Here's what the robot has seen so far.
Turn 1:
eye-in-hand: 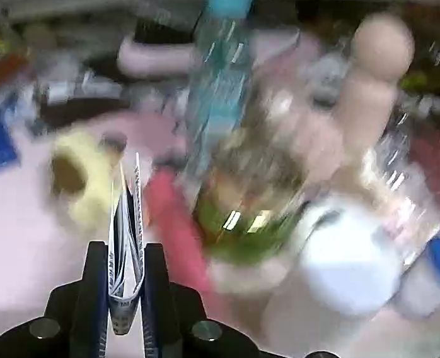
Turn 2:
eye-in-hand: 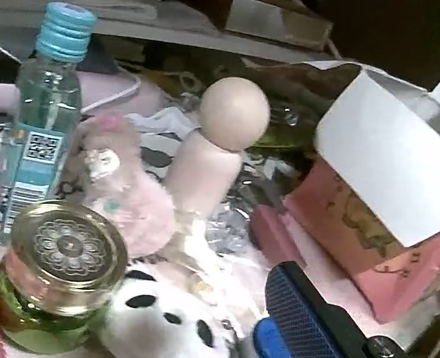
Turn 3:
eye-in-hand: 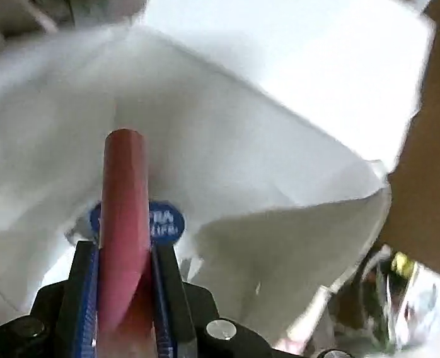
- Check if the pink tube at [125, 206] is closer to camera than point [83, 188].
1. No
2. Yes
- 2
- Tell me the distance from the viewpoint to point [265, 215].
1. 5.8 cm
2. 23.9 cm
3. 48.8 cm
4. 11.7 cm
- 2
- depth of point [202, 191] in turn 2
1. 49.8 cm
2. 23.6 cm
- 2
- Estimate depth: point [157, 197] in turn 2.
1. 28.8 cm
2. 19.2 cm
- 2
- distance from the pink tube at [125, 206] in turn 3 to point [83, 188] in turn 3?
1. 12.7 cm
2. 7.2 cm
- 1
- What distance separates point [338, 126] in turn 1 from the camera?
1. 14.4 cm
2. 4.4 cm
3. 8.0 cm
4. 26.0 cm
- 4
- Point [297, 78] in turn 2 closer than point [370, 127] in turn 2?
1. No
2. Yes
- 1
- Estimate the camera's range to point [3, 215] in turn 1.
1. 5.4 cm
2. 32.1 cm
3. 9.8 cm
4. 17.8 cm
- 4
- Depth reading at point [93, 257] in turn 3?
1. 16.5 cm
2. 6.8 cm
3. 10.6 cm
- 3
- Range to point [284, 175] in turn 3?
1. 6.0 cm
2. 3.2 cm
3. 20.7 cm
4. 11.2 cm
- 3
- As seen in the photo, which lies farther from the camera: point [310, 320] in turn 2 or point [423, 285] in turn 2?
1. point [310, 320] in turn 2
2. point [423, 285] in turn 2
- 2
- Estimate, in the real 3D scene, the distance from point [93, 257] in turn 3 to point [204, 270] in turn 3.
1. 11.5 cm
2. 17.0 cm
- 2
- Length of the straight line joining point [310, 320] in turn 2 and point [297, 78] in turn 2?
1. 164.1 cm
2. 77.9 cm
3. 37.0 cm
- 3
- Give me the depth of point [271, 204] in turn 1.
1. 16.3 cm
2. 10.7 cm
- 1
